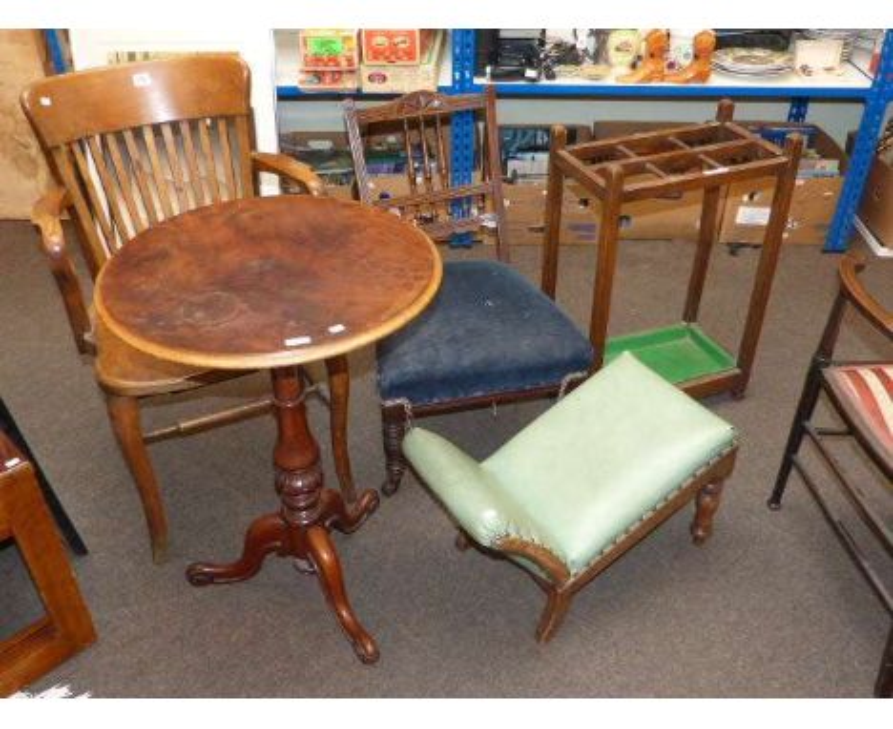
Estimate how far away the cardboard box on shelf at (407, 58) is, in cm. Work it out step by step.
Edge pixels: (360, 61), (441, 61)
Actual size ≈ 26.5 cm
Size in the image = 441 − 360 = 81 px
Focal length ≈ 870 px
Depth = focal length × actual size ÷ size in the image = 870 × 26.5 ÷ 81 = 284.6 cm
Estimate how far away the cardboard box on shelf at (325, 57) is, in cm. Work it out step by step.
Edge pixels: (330, 29), (330, 92)
Actual size ≈ 20.5 cm
Size in the image = 92 − 29 = 63 px
Depth = focal length × actual size ÷ size in the image = 870 × 20.5 ÷ 63 = 283.1 cm
